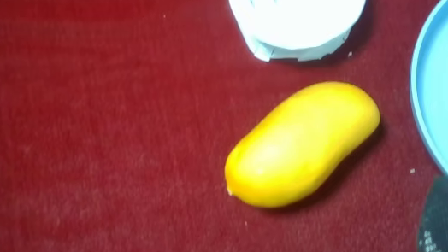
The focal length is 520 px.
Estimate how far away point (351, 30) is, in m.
0.42
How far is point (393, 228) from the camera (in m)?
0.38
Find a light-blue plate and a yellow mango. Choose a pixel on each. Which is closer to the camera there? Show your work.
Light-blue plate: pixel (439, 84), depth ~ 39.9 cm
Yellow mango: pixel (303, 144), depth ~ 34.5 cm
Depths: 34.5 < 39.9
Closer to the camera: yellow mango
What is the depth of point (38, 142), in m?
0.41
